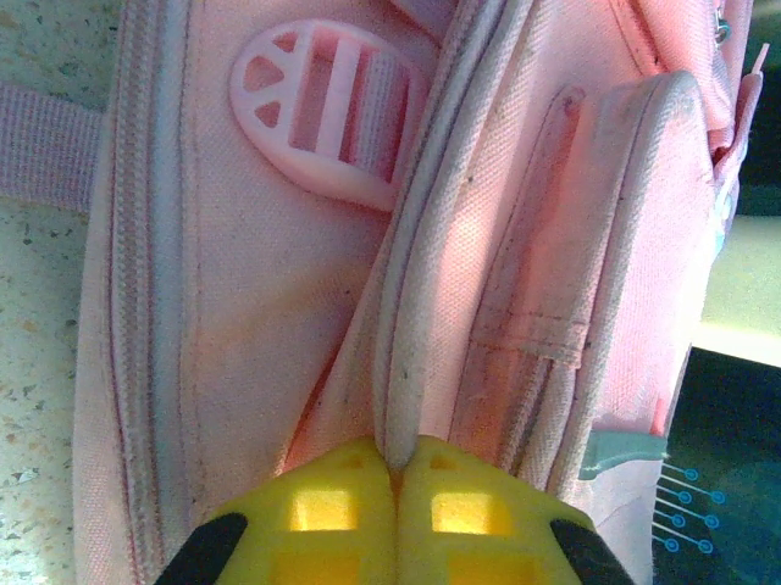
How much should the hand move in the plane perpendicular to the gripper's axis to point right at the pink strap @ (46, 133)? Use centimetres.
Left: 8.5 centimeters / up: 5.5 centimeters.
Along the approach vector, what's the offset from the TCP to the pink strap @ (46, 133)? Use centimetres.
Approx. 4.9 centimeters.
